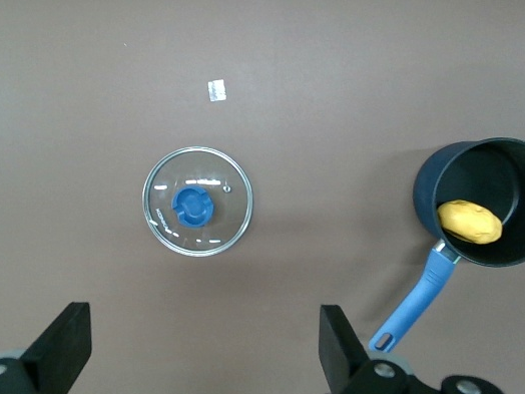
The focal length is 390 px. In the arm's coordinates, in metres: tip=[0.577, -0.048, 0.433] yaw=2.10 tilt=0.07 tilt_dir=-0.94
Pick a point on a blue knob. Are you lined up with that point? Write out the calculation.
Blue knob: pixel (193, 206)
Going straight down, the gripper lands at: (245, 178)
Error right in the picture ≈ -0.073 m
Error up in the picture ≈ -0.034 m
Picture right, in the arm's axes = (cos(yaw), sin(yaw)) = (cos(2.10), sin(2.10)) = (-0.505, 0.863)
Picture up, in the arm's axes = (-sin(yaw), cos(yaw)) = (-0.863, -0.505)
Move = error right · picture right + error up · picture up = -0.073 · (-0.505, 0.863) + (-0.034) · (-0.863, -0.505) = (0.066, -0.046) m
New position = tip + move = (0.577, -0.048) + (0.066, -0.046) = (0.643, -0.094) m
Distance to move = √(0.066² + (-0.046)²) = 0.080 m
Lined up (within 0.02 m)? 0.080 ≥ 0.02, so no
